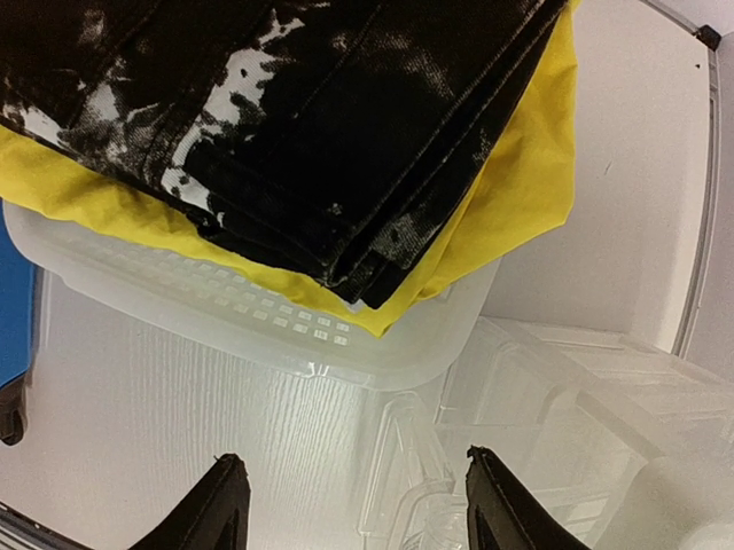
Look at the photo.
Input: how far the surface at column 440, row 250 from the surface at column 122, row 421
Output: Roughly 30.4 centimeters in a straight line.
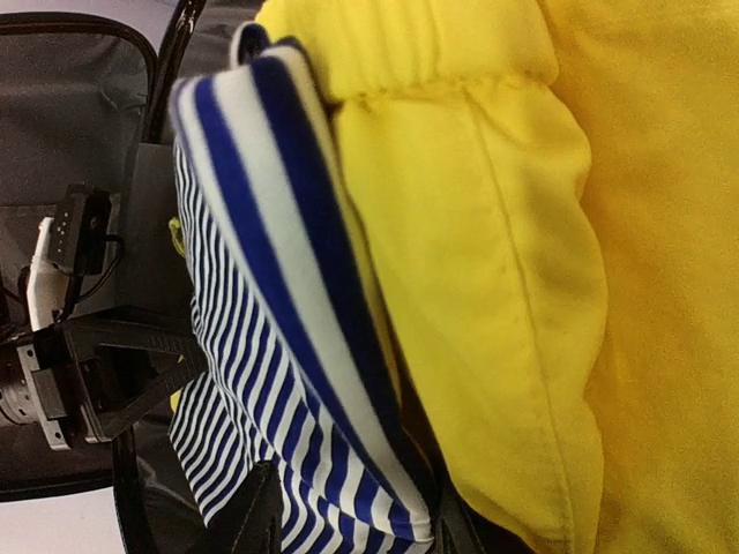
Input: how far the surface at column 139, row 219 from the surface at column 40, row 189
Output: Roughly 16.4 centimeters in a straight line.
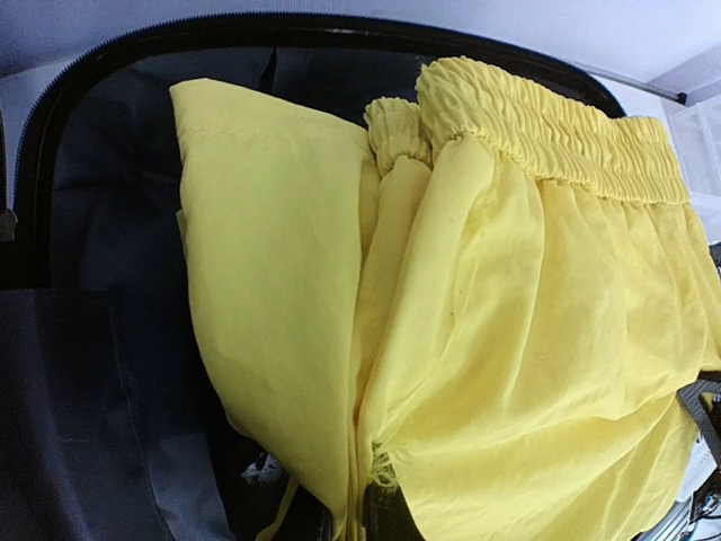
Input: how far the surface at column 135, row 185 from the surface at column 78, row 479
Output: Roughly 17.1 centimeters in a straight line.
